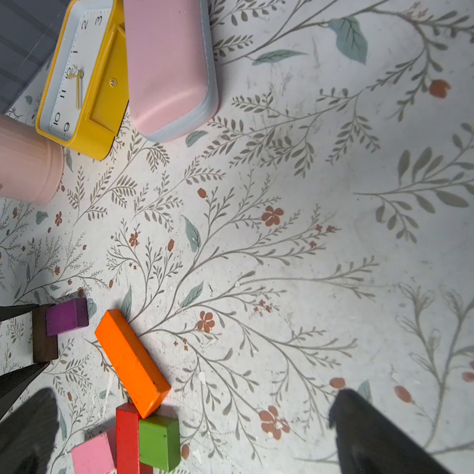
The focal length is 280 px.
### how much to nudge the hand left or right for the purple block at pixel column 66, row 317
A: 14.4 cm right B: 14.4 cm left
B

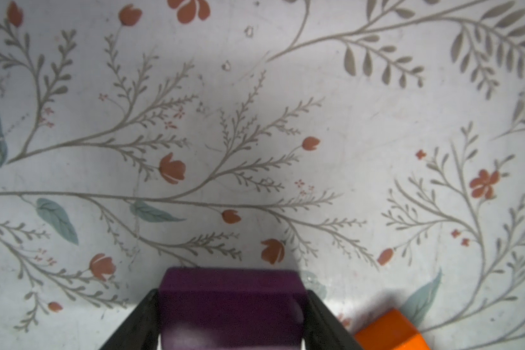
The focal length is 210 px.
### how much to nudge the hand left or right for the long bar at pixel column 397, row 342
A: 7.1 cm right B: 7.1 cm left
A

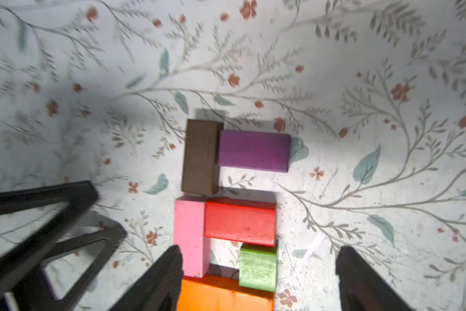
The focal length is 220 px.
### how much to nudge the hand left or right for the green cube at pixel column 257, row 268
0.5 cm left.

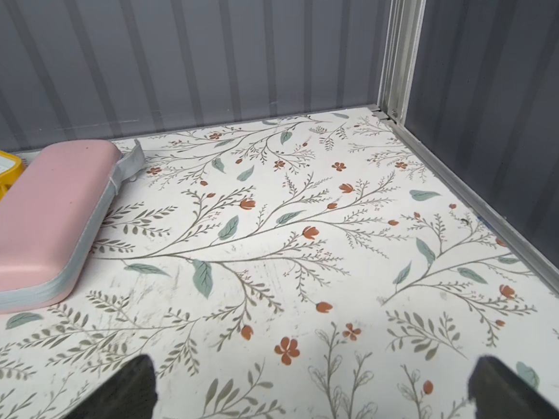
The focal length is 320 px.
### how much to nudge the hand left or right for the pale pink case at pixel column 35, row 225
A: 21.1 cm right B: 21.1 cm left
B

